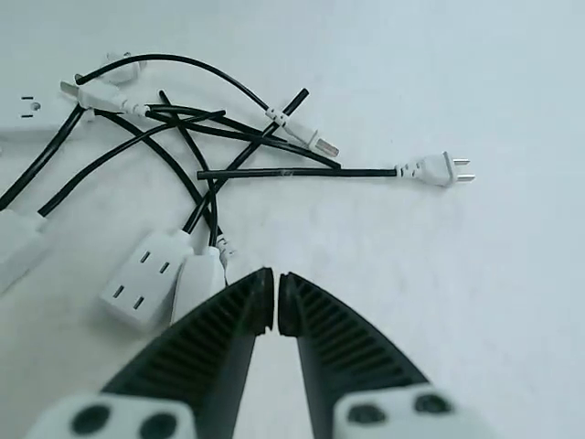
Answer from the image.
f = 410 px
Q1. What depth would a depth sensor at the camera report for the spot at pixel [555, 318]? Round it.
A1. roughly 24 centimetres

Q2. What depth would a depth sensor at the camera report for the spot at pixel [152, 23]? Round it.
A2. roughly 31 centimetres

Q3. What depth would a depth sensor at the camera report for the loose two-prong plug located at [440, 168]? Round it.
A3. roughly 27 centimetres

Q4. What depth would a depth sensor at the camera report for the spot at pixel [336, 389]? Round it.
A4. roughly 8 centimetres

Q5. What depth would a depth sensor at the camera report for the spot at pixel [220, 251]? Round it.
A5. roughly 24 centimetres

Q6. What depth would a depth sensor at the camera report for the spot at pixel [152, 337]? Round it.
A6. roughly 21 centimetres

Q7. Measure how far the loose two-prong plug located at [440, 168] and the spot at pixel [132, 165] are from each other. Round it.
A7. roughly 20 centimetres

